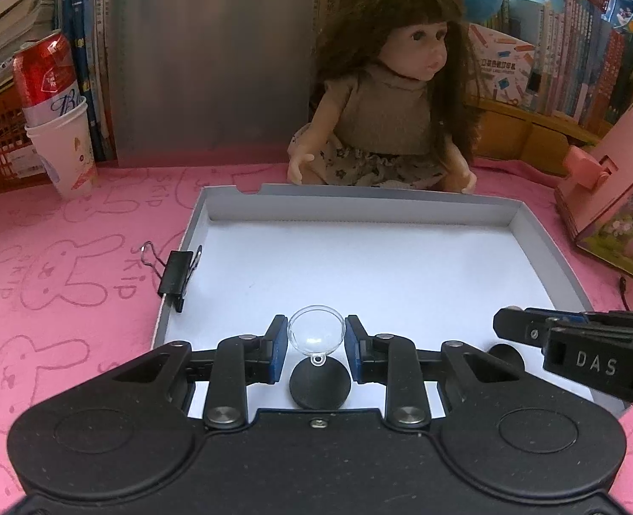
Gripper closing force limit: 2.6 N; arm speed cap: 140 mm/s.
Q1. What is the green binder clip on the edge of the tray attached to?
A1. The clip is black, not green; it's on the tray's left rim.

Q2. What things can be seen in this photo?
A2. A doll, a shallow white tray with grey sides, a black binder clip, a red can in a paper cup, books, a pink cloth, a pink case, black discs, a small clear round object and black gripper parts.

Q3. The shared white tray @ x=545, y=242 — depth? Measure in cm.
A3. 23.7

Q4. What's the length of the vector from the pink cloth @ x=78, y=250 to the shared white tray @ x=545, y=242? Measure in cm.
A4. 42.1

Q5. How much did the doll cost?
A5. The photo doesn't show what the doll cost, so I can't tell.

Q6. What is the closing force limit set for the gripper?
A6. 2.6 N

